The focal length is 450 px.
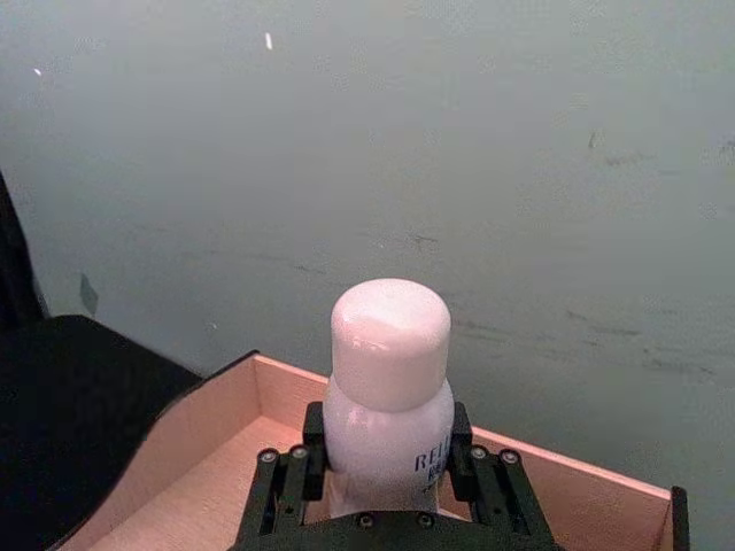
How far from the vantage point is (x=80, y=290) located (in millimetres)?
740

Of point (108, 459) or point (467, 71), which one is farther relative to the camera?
point (108, 459)

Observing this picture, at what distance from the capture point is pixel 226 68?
1.253 ft

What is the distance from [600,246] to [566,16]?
12.2 centimetres

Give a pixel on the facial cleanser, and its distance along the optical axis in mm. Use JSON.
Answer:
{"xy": [389, 346], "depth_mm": 115}

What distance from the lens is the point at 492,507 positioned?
0.392ft

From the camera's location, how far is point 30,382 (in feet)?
1.876

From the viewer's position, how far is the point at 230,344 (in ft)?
1.711

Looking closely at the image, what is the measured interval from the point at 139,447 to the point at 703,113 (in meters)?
0.352

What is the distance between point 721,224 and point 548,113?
10.2cm

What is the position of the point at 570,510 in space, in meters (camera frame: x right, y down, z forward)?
(0.108, 0.123, 0.235)

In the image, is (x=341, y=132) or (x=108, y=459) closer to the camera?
(x=341, y=132)

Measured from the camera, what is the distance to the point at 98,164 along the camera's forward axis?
1.868 feet

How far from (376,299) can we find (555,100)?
186 millimetres

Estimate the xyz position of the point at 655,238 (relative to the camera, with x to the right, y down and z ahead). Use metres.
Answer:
(0.154, -0.020, 0.238)

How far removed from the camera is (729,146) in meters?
0.208

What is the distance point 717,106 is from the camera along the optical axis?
20.6 centimetres

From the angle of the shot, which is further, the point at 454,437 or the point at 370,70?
the point at 370,70
